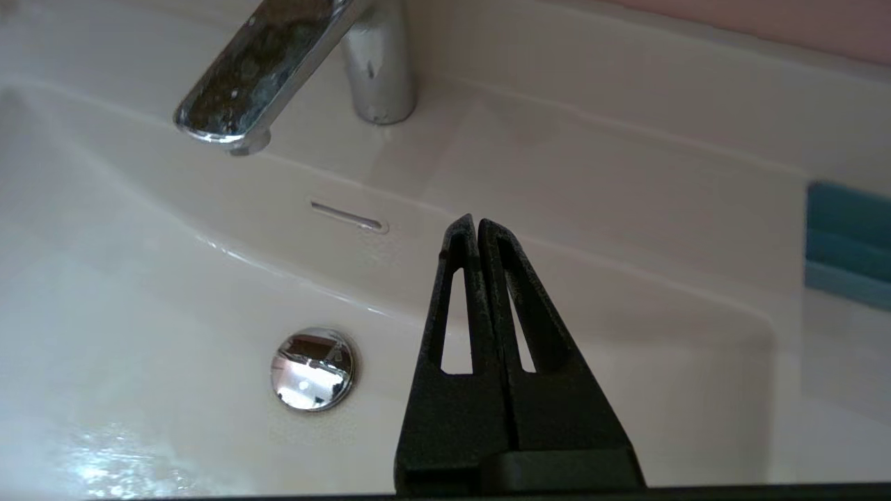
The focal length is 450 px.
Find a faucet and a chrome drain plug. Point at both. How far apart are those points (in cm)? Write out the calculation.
Faucet: at (278, 63), depth ≈ 21.1 cm
Chrome drain plug: at (313, 369), depth ≈ 35.7 cm
Offset across the image ≈ 18.6 cm
Depth offset = 35.7 − 21.1 = 14.6 cm
Distance = √(offset across the image² + depth offset²) = √(18.6² + 14.6²) = 23.6 cm
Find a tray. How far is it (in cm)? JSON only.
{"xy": [849, 244], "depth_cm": 31.7}
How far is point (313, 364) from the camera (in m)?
0.359
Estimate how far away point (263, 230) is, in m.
0.371
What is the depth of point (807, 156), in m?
0.285
